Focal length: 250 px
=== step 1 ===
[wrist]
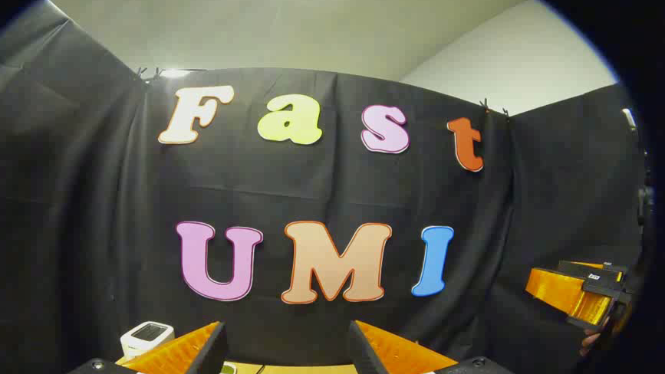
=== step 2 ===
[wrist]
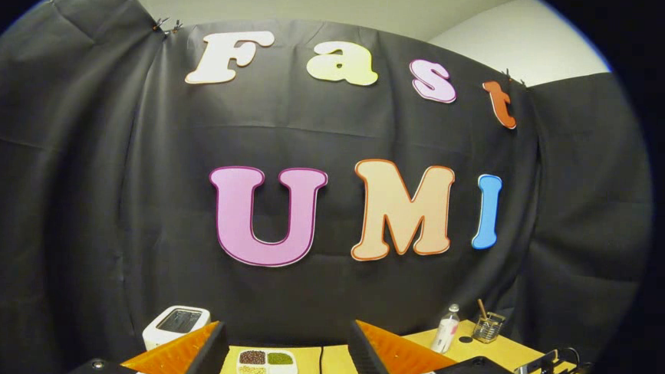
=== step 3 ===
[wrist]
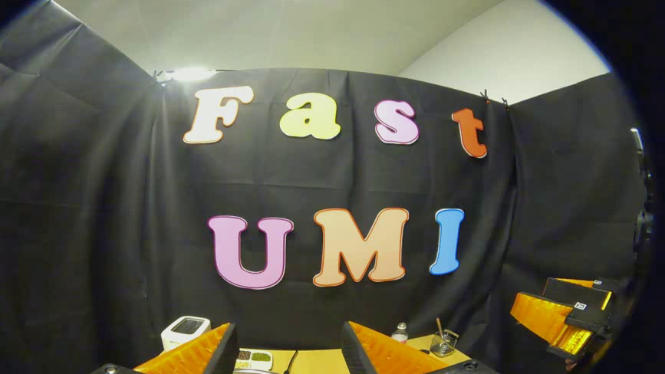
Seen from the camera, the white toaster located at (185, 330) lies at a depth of 55.7 centimetres.
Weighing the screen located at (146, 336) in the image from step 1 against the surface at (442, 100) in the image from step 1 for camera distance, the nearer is the screen located at (146, 336) in the image from step 1.
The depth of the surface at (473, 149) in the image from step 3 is 99.0 centimetres.
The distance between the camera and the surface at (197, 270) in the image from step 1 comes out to 69.6 centimetres.
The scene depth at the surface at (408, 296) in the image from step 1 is 80.0 centimetres.
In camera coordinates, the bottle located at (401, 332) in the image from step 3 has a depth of 68.8 centimetres.
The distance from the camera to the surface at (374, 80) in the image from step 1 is 96.4 centimetres.
